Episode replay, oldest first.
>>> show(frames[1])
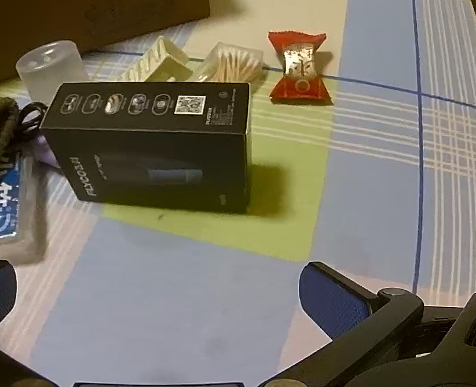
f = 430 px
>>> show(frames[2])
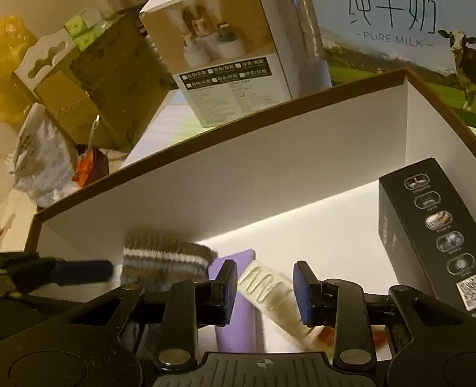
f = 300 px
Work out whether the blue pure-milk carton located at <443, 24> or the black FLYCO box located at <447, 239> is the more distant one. the blue pure-milk carton
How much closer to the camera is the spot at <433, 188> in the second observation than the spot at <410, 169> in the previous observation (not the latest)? 15.1 centimetres
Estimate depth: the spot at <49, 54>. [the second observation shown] 105.4 centimetres
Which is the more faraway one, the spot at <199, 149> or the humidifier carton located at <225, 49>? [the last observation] the humidifier carton located at <225, 49>
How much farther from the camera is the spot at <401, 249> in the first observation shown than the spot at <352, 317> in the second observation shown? 20.6 centimetres
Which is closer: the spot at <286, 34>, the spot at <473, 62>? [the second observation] the spot at <473, 62>
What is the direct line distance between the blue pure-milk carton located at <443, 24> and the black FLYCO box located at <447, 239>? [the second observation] 19.5 centimetres
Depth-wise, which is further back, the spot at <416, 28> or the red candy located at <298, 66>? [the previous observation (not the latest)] the spot at <416, 28>
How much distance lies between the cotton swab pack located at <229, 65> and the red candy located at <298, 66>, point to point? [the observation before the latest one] 5.8 centimetres
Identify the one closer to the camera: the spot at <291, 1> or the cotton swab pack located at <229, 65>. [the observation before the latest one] the cotton swab pack located at <229, 65>
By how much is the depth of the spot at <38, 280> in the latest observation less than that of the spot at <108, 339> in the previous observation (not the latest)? 7.0 centimetres
